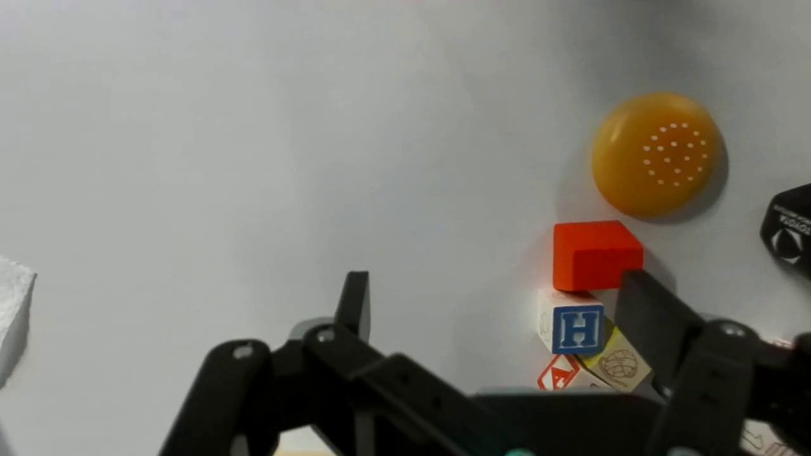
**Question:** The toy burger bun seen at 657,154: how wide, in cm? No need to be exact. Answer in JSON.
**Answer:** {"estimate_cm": 7}

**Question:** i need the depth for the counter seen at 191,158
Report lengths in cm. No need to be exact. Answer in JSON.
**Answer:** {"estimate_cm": 27}

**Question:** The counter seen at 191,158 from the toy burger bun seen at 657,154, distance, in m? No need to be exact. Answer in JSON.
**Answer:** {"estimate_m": 0.26}

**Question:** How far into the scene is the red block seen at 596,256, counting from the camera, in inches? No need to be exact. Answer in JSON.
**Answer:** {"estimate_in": 10}

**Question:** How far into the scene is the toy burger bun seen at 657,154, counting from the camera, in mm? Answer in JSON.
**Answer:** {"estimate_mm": 249}

